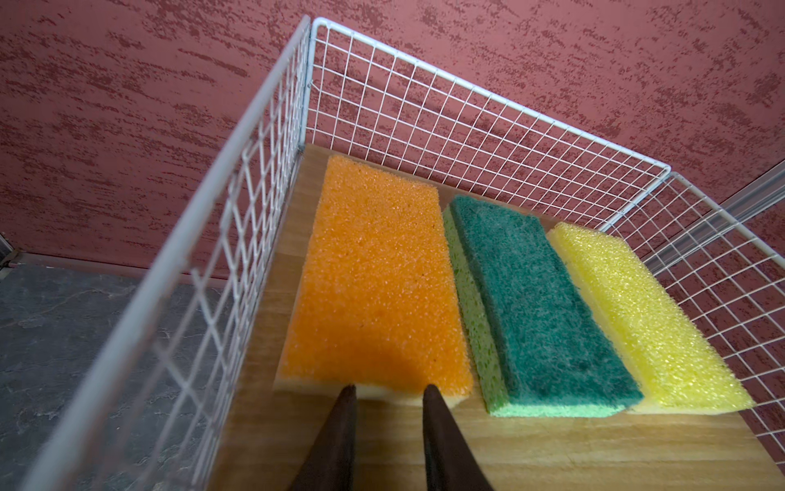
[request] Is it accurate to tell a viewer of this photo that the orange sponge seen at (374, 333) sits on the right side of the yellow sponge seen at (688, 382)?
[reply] No.
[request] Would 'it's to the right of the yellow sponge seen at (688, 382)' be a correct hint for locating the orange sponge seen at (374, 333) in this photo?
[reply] No.
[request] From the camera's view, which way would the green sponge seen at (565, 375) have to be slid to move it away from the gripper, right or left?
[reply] Right.
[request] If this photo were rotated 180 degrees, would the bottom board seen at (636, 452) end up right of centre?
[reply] No.
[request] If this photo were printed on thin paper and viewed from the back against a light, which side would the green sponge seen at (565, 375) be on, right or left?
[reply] Left.
